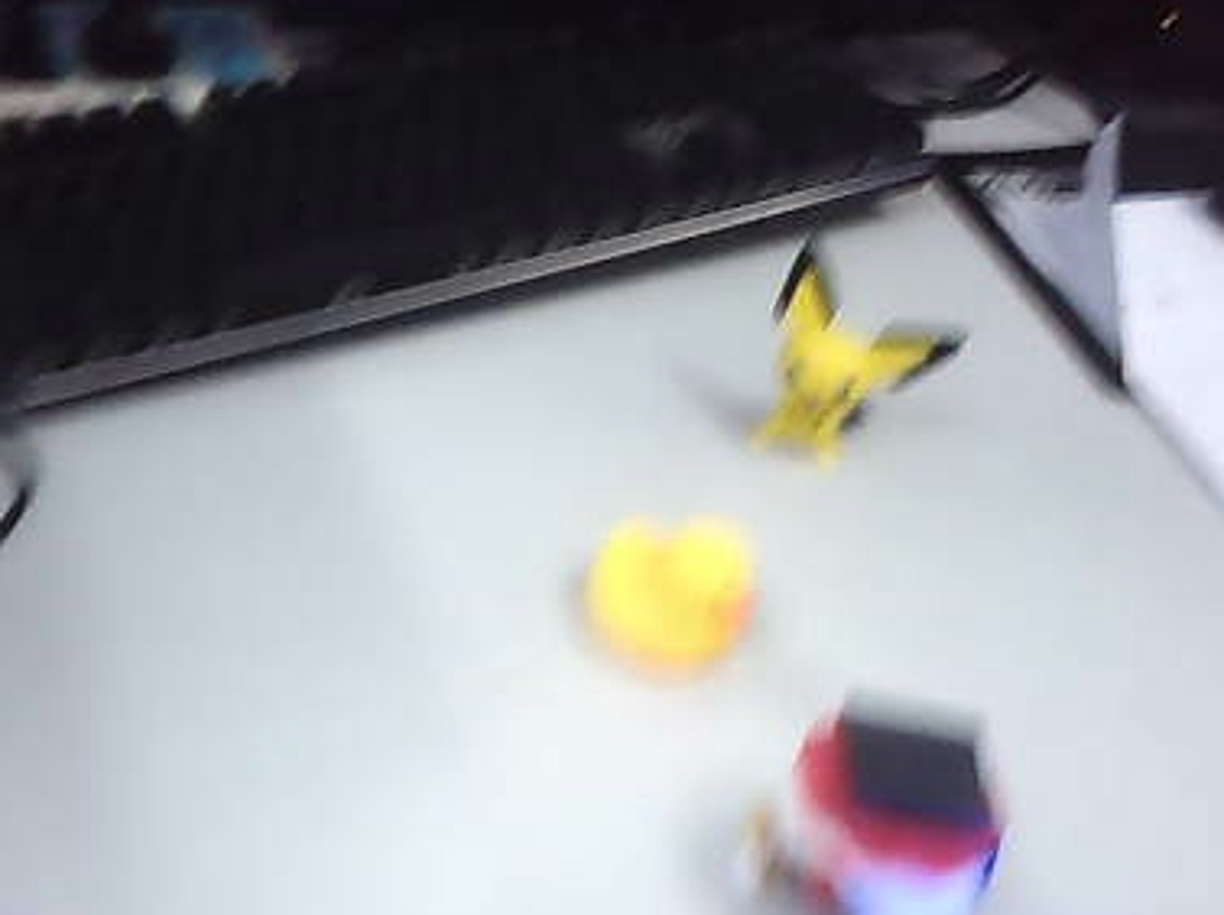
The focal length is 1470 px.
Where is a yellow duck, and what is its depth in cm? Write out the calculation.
Location: (673, 595)
Edges: (582, 597), (754, 597)
Span in the image = 754 - 582 = 172 px
True span ≈ 5.4 cm
Distance from the camera = focal length · true span / span in the image = 1470 · 5.4 / 172 = 46.2 cm
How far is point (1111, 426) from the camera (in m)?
0.577
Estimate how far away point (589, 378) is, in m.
0.554
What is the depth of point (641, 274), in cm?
61.5
